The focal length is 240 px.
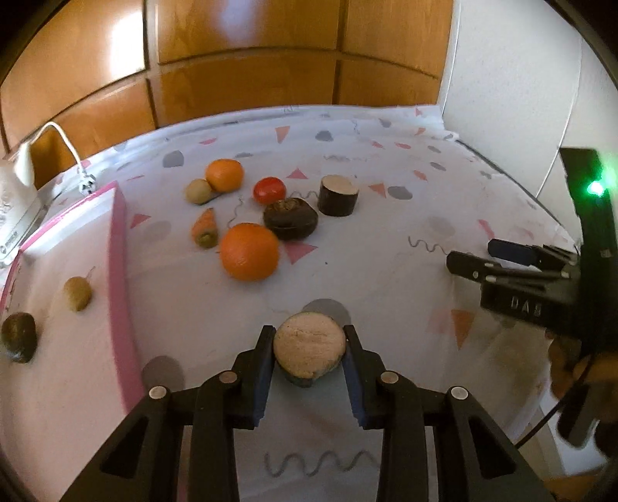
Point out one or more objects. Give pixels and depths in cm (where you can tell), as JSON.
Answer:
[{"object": "tomato", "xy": [269, 190], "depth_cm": 20.2}, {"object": "carrot", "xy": [205, 230], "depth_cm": 16.2}, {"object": "pink-rimmed white tray", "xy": [120, 270], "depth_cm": 13.6}, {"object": "darker fruit", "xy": [19, 336]}, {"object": "dark round fruit", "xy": [291, 218], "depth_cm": 17.2}, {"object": "small kiwi", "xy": [198, 191], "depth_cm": 20.3}]

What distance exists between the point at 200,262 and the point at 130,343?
7.8 cm

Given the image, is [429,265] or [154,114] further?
[154,114]

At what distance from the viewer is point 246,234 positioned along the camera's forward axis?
0.138 m

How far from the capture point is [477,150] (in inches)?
18.86

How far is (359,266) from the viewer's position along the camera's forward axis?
0.168 m

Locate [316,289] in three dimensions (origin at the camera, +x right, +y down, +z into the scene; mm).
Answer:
(7, 14, 152)

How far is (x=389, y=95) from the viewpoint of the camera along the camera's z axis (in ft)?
1.536

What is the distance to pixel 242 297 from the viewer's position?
0.473 feet

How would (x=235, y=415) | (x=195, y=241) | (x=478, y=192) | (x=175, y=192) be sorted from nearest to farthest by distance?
(x=235, y=415) → (x=195, y=241) → (x=175, y=192) → (x=478, y=192)

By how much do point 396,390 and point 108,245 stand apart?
7.40 inches

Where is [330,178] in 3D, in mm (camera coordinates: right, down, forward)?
(21, -81, 204)

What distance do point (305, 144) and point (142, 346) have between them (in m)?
0.323

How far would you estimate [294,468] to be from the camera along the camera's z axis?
8.0 centimetres

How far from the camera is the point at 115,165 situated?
0.951 ft

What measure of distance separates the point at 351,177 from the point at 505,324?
0.727ft

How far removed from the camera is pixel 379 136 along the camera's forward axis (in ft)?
1.194

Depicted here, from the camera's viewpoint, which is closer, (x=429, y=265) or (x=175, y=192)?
(x=429, y=265)
